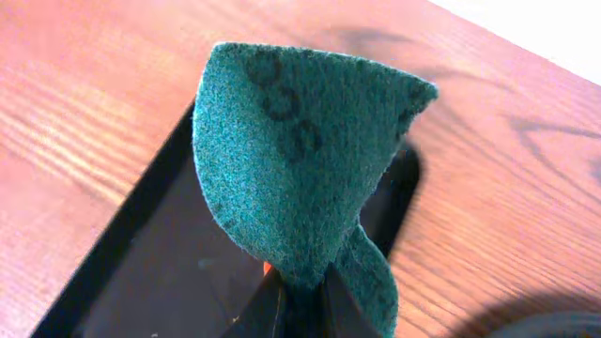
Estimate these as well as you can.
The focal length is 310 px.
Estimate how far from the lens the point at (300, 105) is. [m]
Looks like 0.07 metres.
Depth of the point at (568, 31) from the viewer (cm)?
About 31 centimetres.
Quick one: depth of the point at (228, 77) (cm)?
Maybe 7 centimetres.
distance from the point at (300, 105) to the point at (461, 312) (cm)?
~27 centimetres
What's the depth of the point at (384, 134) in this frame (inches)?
Roughly 3 inches.
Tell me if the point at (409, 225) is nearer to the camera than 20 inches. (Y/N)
Y
